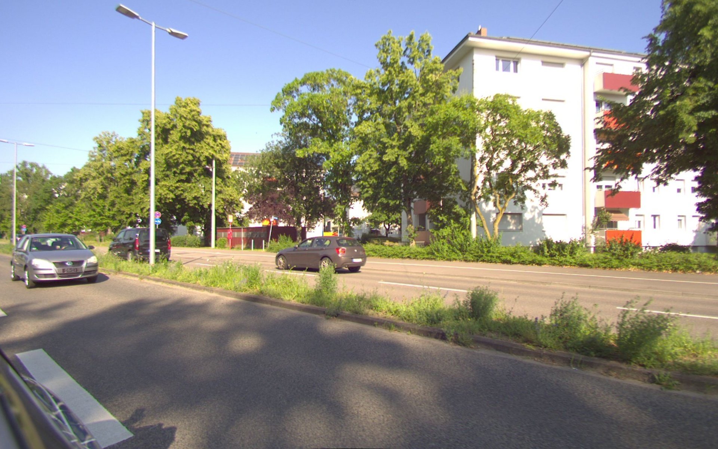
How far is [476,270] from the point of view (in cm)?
1512

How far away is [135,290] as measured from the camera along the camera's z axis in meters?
9.93

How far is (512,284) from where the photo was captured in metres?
11.3

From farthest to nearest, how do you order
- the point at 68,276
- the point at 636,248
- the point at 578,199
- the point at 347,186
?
the point at 578,199
the point at 347,186
the point at 636,248
the point at 68,276

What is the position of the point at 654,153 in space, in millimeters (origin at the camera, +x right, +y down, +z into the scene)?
(12164, -2709, 15050)

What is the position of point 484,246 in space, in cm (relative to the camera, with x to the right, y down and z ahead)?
(619, 107, 1764)

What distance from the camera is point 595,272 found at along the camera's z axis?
13.4 meters

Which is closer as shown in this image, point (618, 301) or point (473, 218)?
point (618, 301)

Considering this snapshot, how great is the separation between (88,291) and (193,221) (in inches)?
1436

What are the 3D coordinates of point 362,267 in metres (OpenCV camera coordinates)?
(0.33, 1.50, 13.07)

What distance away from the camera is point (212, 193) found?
1647 inches

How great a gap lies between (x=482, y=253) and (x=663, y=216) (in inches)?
761

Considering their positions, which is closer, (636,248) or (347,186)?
(636,248)

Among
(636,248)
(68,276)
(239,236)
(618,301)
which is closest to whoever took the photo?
(618,301)

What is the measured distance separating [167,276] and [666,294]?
1371 centimetres

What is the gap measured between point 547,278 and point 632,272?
12.1 feet

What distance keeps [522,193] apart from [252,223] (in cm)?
4763

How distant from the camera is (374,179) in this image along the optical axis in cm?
2306

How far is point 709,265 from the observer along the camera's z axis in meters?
12.7

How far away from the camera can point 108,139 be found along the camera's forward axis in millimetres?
60011

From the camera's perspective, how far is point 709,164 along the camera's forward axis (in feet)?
43.0

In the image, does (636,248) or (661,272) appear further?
(636,248)

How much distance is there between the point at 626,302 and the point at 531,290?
7.40 ft
